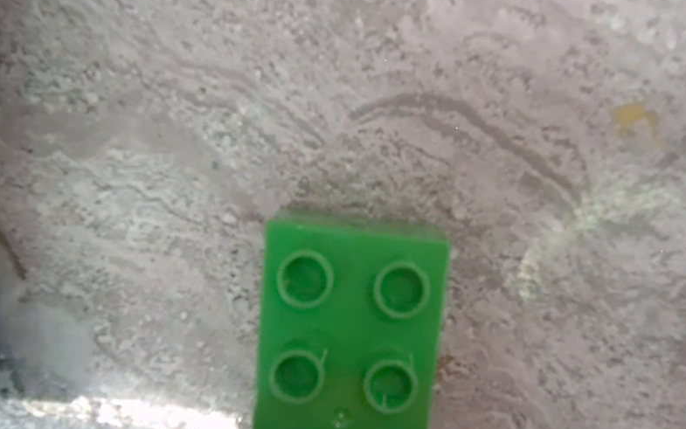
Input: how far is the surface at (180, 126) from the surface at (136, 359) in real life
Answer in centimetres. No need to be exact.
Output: That's roughly 5cm.
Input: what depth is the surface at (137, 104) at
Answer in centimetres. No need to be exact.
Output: Approximately 12cm.
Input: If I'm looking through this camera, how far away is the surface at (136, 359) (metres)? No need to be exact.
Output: 0.13m from the camera.
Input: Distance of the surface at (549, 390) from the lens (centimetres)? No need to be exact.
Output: Roughly 12cm.
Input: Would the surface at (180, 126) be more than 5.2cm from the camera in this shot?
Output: yep
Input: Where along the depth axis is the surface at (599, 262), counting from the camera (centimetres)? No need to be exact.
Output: Depth: 12cm.
